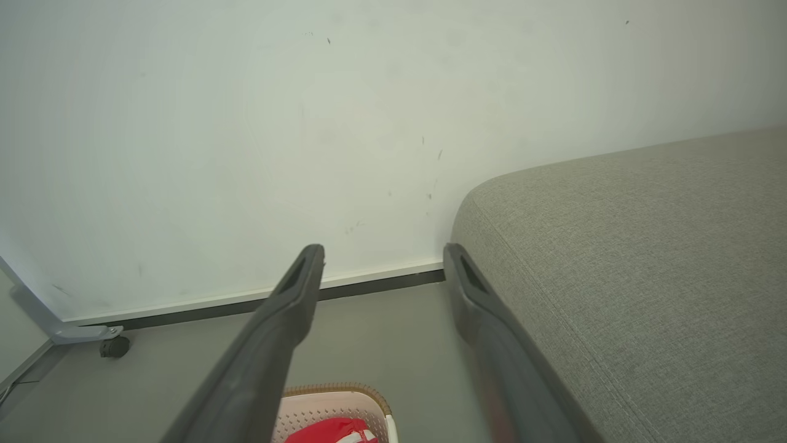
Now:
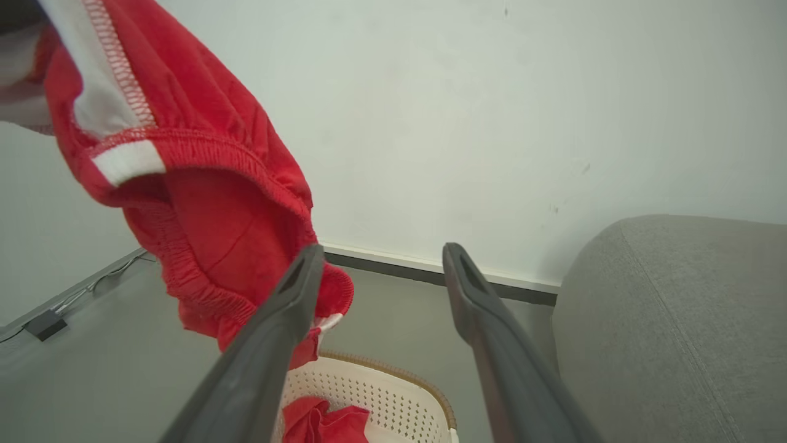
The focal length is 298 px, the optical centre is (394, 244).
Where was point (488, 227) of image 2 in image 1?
[380, 226]
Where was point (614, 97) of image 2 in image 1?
[442, 92]
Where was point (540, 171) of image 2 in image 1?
[406, 167]
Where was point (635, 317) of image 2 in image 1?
[496, 263]
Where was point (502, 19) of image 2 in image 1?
[330, 42]
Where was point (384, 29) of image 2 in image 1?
[224, 67]
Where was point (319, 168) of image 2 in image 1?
[198, 214]
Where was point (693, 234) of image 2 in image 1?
[523, 186]
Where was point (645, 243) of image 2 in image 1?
[492, 203]
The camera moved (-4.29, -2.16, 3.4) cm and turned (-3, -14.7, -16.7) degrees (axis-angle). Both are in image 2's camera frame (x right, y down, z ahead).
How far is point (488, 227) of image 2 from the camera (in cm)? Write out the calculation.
Match in image 1: (380, 226)
Lens distortion: small
With the camera's turn undone = (380, 226) rotated by (3, 14.7, 16.7) degrees = (465, 218)
Disparity in x = 465 - 488 = -23 px
Pixels from centre = 465 - 394 = 71 px
Depth = (focal length · move right - pixels from centre · move ahead) / disparity = (298 · (-4.29) - 71 · 3.4) / (-23) = (-1278.42 - 241.4) / (-23) = -1519.82 / (-23) = 66.1 cm
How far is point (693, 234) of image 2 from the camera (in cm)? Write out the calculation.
Match in image 1: (523, 186)
Lens distortion: too large to triangulate
Depth by eye ≈ 35.3 cm
